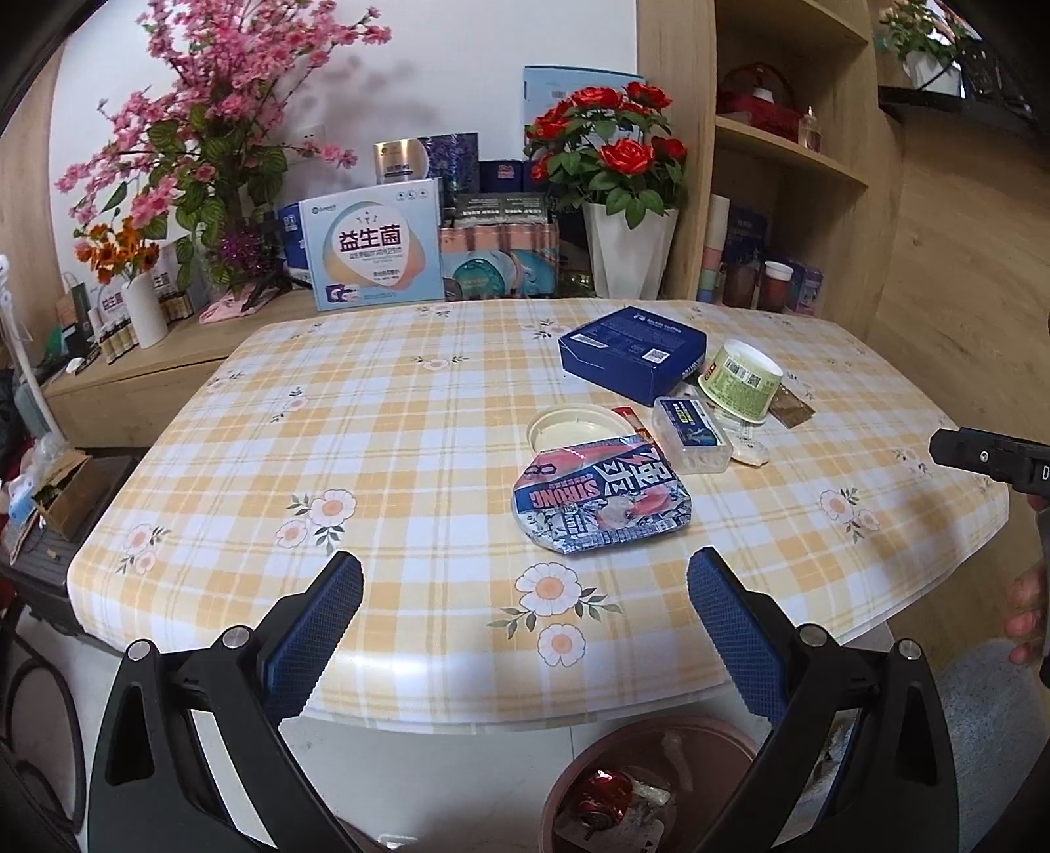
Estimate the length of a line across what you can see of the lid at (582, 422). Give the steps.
Real size ≈ 8.5 cm
Edge pixels: (527, 433), (619, 415)
Size in the image = sqrt((619 - 527)^2 + (433 - 415)^2) = 94 px
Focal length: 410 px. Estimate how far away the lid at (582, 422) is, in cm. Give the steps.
Distance from the camera = focal length * real size / size in the image = 410 * 8.5 / 94 = 37.1 cm
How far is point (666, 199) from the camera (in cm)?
58.9
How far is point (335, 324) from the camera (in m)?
0.581
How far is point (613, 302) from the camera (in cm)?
64.1
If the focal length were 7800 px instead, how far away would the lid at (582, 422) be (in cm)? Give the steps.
Distance from the camera = focal length * real size / size in the image = 7800 * 8.5 / 94 = 705.3 cm
